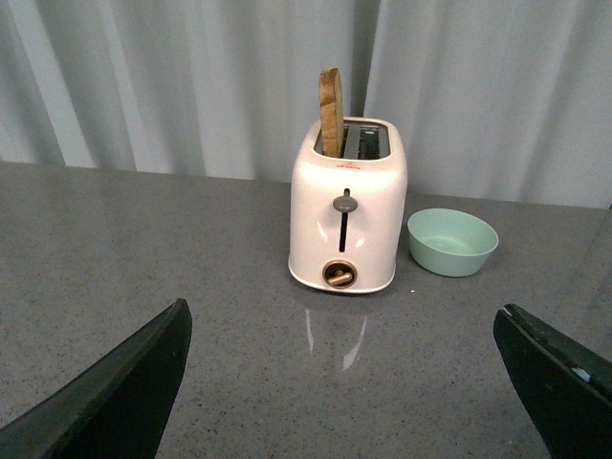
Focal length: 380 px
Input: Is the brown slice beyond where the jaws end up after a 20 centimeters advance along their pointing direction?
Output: yes
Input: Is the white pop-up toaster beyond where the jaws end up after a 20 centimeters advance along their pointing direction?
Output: yes
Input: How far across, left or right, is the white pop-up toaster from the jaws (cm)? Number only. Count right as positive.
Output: +3
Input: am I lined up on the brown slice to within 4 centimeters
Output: yes
